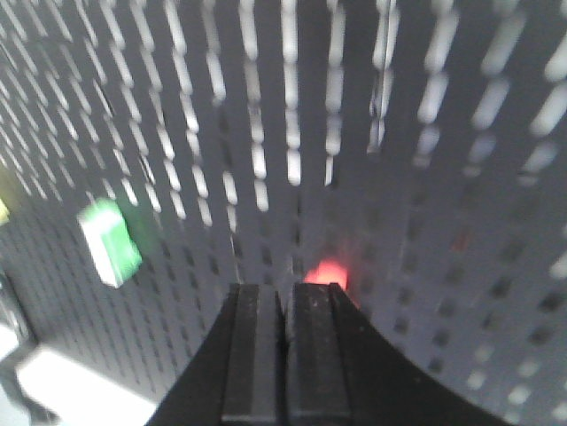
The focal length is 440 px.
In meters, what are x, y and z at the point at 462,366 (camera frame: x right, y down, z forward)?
(0.075, 0.070, 0.187)

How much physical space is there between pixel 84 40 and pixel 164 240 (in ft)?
0.349

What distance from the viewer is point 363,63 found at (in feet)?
0.487

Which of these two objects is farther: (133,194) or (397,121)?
(133,194)

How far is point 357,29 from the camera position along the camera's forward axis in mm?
144

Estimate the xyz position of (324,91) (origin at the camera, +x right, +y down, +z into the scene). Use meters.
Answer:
(0.015, -0.038, 0.159)

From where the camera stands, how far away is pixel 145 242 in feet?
0.826

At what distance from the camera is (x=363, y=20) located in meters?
0.142

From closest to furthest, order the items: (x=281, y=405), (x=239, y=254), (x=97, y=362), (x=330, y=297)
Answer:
(x=281, y=405), (x=330, y=297), (x=239, y=254), (x=97, y=362)

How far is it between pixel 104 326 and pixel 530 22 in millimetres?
319

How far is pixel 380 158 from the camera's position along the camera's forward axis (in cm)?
16.1

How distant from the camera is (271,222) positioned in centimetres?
19.9

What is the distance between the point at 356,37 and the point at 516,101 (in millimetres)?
53

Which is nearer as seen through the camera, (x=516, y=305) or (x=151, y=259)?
(x=516, y=305)

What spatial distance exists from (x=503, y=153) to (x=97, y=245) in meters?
0.190

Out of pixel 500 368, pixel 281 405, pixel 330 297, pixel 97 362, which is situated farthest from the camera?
pixel 97 362

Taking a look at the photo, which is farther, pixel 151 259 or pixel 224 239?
pixel 151 259

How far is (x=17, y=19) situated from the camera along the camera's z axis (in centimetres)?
22.2

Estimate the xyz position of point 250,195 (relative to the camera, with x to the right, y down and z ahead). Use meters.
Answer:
(-0.015, -0.001, 0.198)

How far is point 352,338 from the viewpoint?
8.1cm

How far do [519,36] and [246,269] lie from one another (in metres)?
0.151

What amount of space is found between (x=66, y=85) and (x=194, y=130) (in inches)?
3.17

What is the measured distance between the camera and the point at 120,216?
24.4cm
